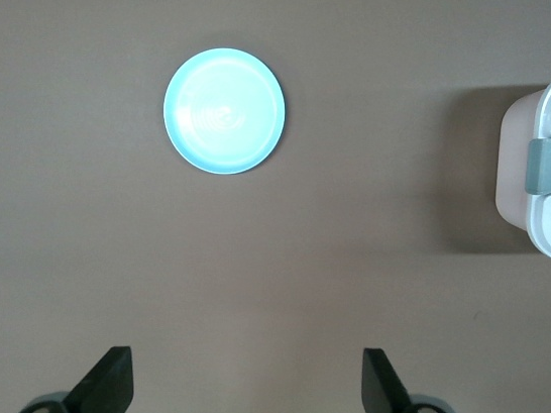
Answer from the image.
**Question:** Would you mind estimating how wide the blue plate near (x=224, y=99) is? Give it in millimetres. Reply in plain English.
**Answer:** The width of the blue plate near (x=224, y=99) is 184 mm.

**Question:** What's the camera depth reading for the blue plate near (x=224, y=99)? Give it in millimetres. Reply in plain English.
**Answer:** Measured from the camera, the blue plate near (x=224, y=99) is 596 mm away.

